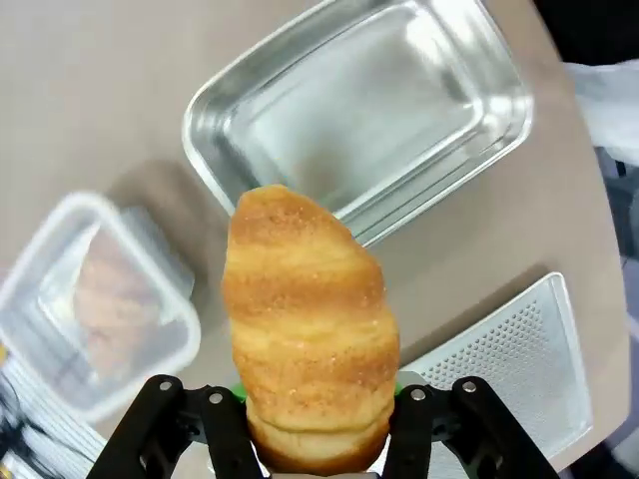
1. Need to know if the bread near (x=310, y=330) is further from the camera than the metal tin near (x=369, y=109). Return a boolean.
false
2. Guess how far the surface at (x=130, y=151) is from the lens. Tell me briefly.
0.236 m or so.
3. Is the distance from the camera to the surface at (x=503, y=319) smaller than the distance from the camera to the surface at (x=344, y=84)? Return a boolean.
false
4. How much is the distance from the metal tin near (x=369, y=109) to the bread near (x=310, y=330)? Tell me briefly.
approx 0.187 m
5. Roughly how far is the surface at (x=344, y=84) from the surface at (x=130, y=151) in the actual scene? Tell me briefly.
About 0.161 m apart.
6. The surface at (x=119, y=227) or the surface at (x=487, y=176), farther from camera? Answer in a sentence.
It's the surface at (x=487, y=176).
